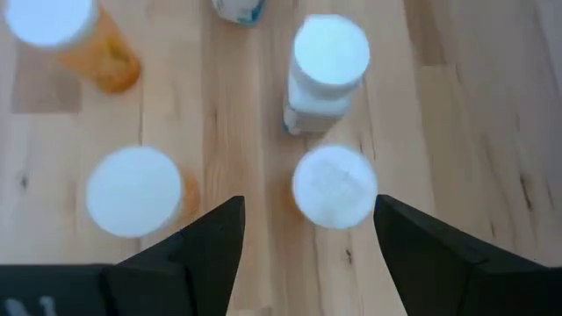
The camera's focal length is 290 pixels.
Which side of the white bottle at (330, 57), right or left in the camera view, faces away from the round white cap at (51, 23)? right
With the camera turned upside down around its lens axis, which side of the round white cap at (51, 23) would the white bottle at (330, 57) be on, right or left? left
